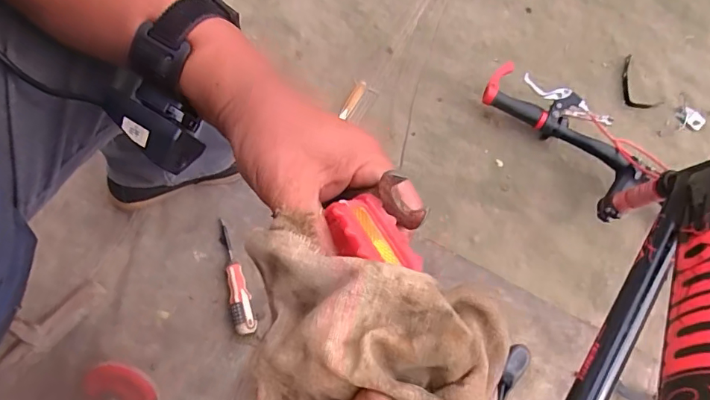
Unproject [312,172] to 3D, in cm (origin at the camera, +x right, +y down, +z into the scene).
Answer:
(-2.4, -1.5, 26.0)

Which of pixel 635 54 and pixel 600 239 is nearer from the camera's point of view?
pixel 600 239

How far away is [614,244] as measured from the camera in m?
0.80

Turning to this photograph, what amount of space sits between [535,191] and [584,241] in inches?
4.59

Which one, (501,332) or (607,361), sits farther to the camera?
(607,361)

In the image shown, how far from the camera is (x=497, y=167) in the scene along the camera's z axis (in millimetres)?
848

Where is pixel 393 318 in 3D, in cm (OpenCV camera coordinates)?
(1.8, 5.5, 22.0)

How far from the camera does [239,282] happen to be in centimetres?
75.1

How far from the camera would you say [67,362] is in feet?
2.38

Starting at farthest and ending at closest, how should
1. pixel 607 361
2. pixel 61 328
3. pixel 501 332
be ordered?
pixel 61 328
pixel 607 361
pixel 501 332

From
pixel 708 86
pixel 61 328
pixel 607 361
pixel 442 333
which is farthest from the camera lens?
pixel 708 86

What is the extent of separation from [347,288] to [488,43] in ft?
2.69

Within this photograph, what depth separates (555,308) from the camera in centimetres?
79.6

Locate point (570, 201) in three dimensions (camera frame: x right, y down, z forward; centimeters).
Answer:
(37.6, 0.3, 82.8)

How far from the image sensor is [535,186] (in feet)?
2.76

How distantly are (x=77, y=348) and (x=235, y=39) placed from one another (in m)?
0.65

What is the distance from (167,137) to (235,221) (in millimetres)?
522

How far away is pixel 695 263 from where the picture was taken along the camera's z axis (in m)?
0.49

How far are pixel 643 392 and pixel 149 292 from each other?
2.666 feet

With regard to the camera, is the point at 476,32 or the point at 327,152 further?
the point at 476,32

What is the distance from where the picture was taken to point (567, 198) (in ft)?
2.72

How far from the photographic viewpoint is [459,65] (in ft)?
2.89

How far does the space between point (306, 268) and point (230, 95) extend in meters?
0.12
